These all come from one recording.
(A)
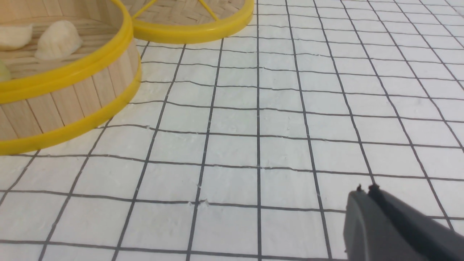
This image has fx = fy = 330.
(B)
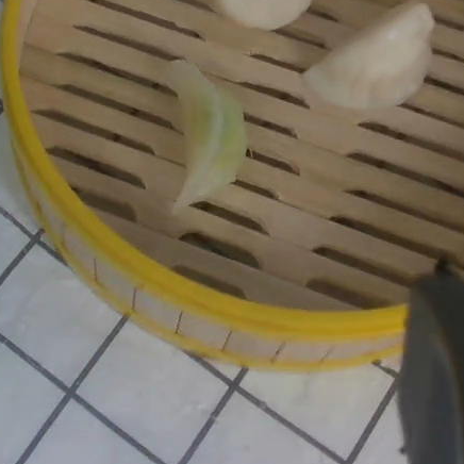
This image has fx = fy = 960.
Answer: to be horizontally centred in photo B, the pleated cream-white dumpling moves left.
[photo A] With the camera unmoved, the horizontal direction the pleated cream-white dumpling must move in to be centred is right.
